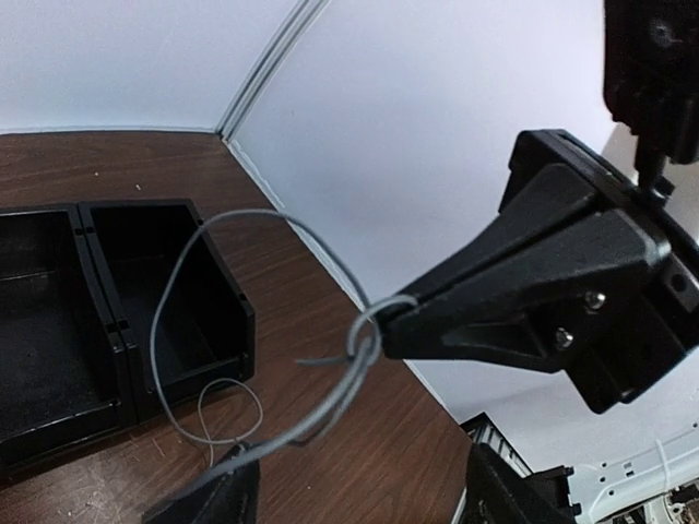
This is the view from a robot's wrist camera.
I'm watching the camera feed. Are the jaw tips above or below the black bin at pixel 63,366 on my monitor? Below
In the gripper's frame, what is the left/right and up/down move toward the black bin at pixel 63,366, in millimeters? 240 mm to the left / 74 mm down
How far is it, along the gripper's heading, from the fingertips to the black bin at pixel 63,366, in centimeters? Approximately 10.7 cm
